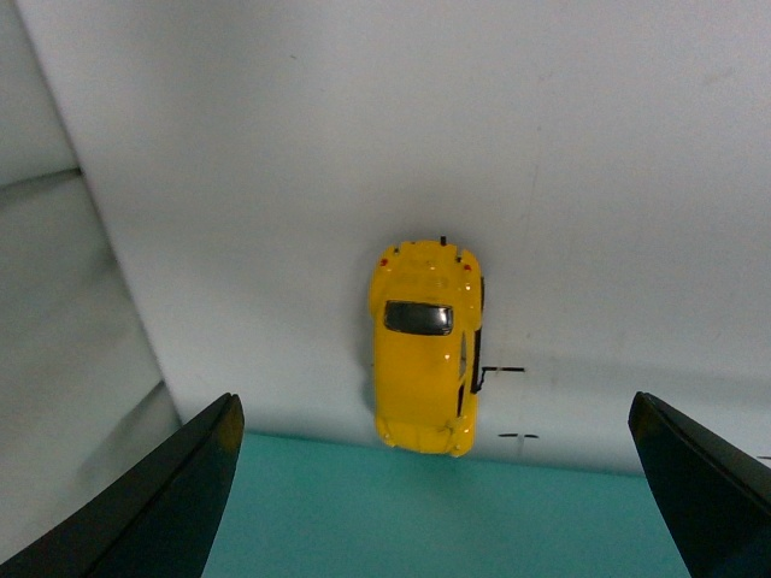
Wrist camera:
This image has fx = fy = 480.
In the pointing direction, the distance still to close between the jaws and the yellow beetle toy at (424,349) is 7.1 centimeters.
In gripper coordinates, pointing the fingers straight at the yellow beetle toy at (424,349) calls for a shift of 0.6 centimeters to the right and 4.0 centimeters down.
